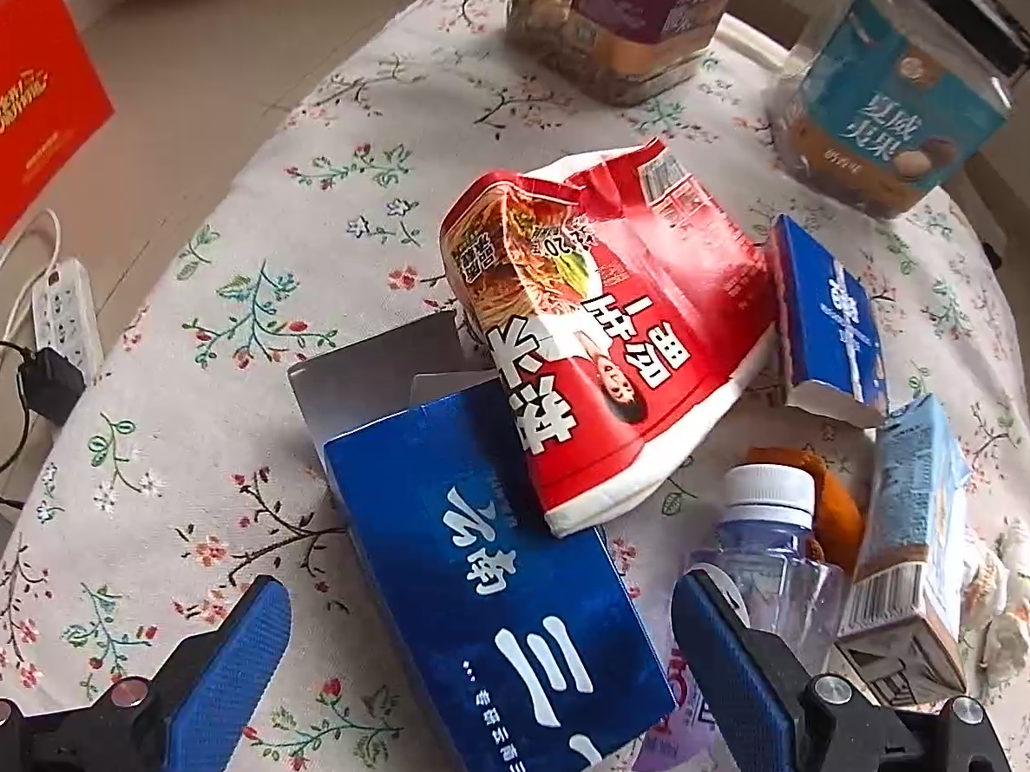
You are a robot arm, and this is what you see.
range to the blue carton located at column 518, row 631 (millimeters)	122
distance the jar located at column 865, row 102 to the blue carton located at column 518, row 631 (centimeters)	27.2
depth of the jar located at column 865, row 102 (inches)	6.5
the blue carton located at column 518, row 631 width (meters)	0.056
